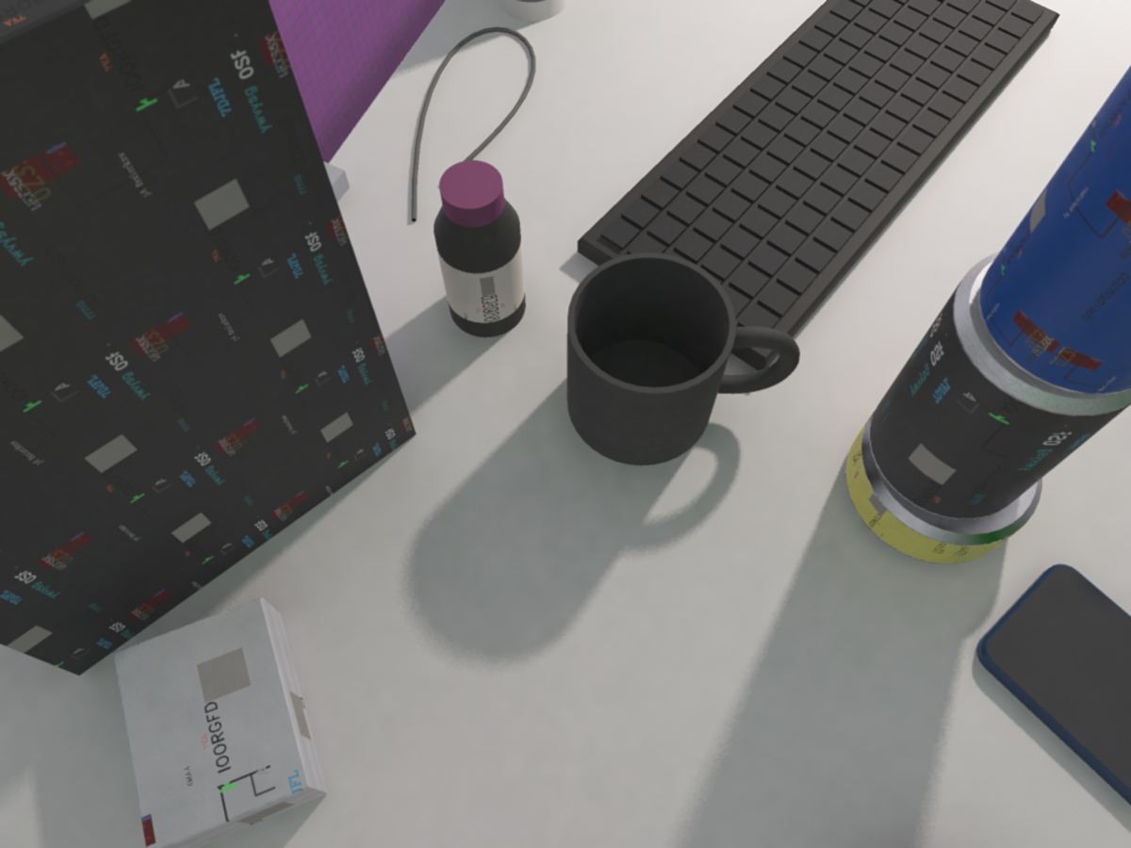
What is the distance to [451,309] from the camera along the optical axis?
1.574 feet

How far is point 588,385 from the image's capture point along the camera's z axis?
0.40 meters

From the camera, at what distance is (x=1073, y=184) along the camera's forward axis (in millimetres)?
257

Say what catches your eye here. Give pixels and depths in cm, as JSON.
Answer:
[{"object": "bottle", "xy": [480, 250], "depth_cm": 42.3}]

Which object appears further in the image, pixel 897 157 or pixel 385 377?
pixel 897 157

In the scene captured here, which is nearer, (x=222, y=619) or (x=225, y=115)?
(x=225, y=115)

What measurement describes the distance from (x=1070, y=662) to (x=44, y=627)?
44.6 cm

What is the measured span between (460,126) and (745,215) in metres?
0.19

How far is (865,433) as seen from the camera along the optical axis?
424 millimetres

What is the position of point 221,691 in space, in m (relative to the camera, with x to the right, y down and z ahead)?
(-0.146, 0.113, 0.370)

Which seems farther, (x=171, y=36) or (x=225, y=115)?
(x=225, y=115)

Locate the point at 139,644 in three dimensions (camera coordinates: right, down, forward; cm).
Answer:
(-18.5, 9.6, 37.9)

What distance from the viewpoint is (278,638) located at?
39.2cm

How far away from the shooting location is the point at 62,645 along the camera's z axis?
14.78 inches

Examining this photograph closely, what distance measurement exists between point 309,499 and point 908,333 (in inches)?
13.19

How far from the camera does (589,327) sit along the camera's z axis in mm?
448

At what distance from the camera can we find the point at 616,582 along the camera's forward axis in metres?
0.42

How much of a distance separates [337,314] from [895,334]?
0.31 metres
